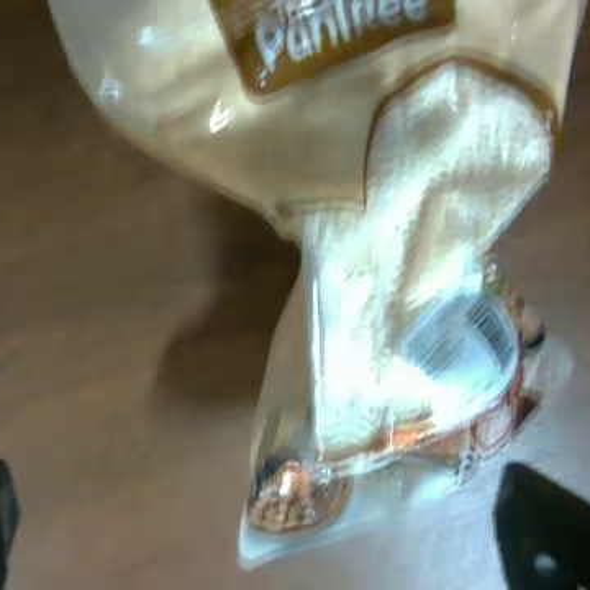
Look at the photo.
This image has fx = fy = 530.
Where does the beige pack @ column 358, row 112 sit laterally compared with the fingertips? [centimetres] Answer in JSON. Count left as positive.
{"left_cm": -2.9}
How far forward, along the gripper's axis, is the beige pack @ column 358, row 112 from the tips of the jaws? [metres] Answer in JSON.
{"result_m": 0.095}
